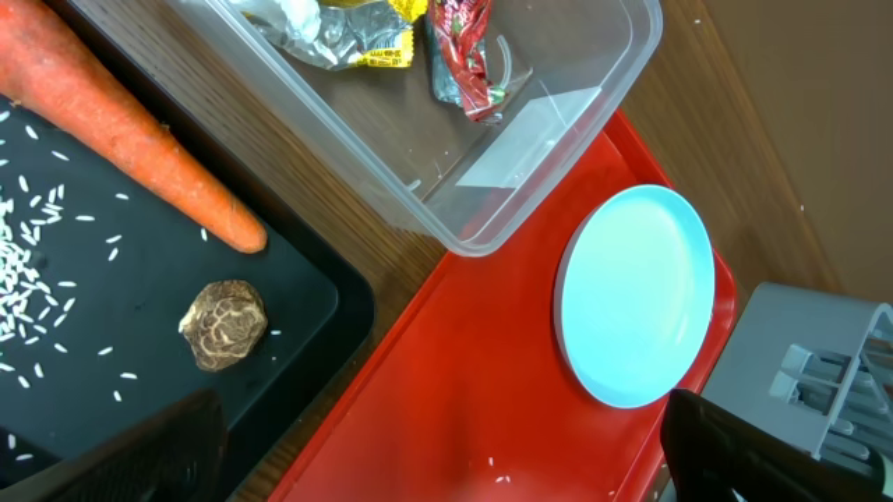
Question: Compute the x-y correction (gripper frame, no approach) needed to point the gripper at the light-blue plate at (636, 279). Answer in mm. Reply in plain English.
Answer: The alignment correction needed for the light-blue plate at (636, 279) in the tool frame is 165 millimetres to the right and 122 millimetres down.

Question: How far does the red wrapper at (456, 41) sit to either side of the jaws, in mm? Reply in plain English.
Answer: With respect to the gripper tips, the lateral displacement of the red wrapper at (456, 41) is 6 millimetres to the right.

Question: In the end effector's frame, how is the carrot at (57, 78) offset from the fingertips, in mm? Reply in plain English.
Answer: The TCP reaches the carrot at (57, 78) after a tool-frame translation of 154 millimetres to the left, 56 millimetres up and 119 millimetres forward.

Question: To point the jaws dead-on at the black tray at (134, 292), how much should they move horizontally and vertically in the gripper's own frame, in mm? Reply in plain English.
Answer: The in-plane displacement from the gripper axis to the black tray at (134, 292) amounts to 156 millimetres to the left and 44 millimetres down.

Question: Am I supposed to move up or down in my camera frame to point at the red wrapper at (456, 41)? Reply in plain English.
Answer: In this camera frame, the fingers aim at the red wrapper at (456, 41) once they move up.

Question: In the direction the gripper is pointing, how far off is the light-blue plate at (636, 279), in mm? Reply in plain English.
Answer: Ignoring sideways offset, the light-blue plate at (636, 279) is ahead of the fingertips along the tool axis by 273 millimetres.

